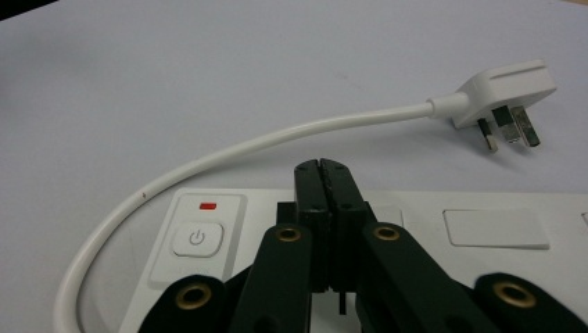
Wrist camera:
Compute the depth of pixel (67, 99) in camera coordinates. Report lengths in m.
0.224 m

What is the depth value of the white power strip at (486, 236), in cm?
9.8 cm

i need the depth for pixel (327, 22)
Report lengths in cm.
25.4 cm

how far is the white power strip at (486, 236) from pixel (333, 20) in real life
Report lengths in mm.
217 mm

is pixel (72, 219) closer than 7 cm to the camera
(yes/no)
no

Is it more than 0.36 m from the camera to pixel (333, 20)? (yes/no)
no

